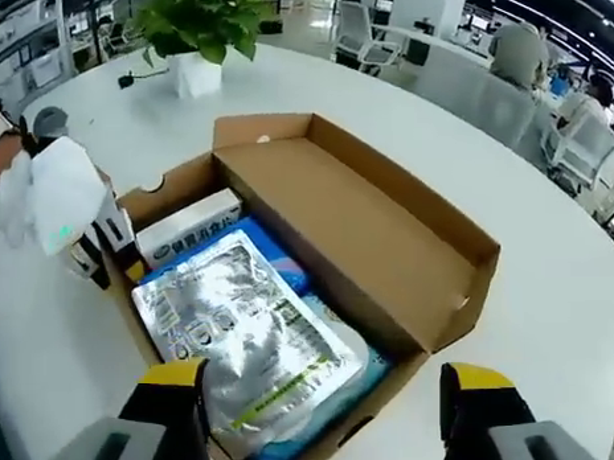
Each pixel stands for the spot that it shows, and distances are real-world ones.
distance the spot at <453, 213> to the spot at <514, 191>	351 millimetres
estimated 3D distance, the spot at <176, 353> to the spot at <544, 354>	429 millimetres
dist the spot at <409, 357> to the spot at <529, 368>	227 millimetres
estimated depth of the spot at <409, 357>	179 millimetres
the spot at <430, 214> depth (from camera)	297 millimetres
